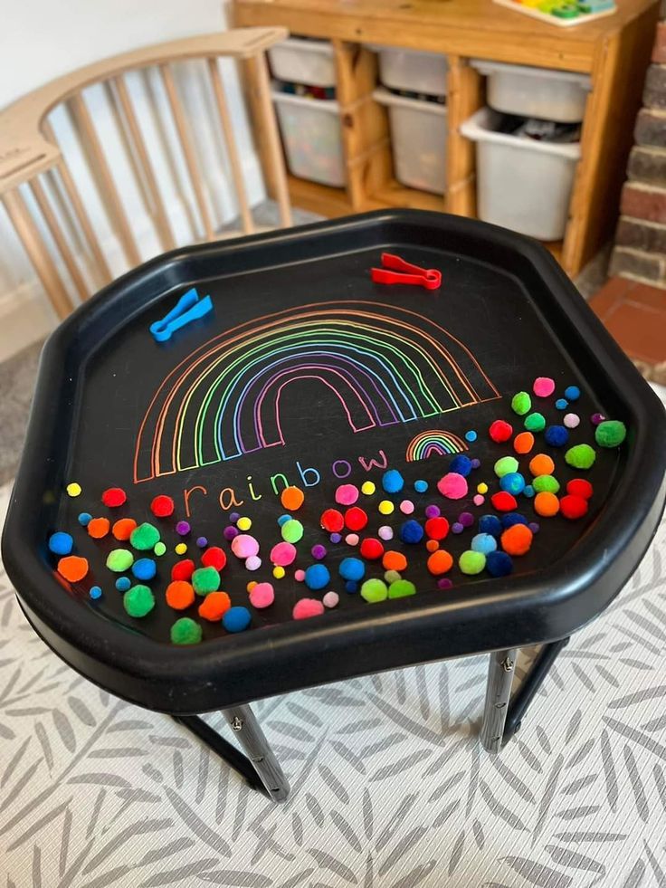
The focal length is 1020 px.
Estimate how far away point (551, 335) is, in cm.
155.1
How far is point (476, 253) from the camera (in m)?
1.693
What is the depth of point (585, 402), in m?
1.461
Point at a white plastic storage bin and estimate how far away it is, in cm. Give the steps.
Location: (521, 178)
Opposite edges: (471, 117), (564, 233)
Span in the image = √((564 - 471)² + (233 - 117)²) = 149 px
Real span ≈ 33.0 cm
Depth = focal length × real span / span in the image = 1020 × 33.0 / 149 = 225.9 cm
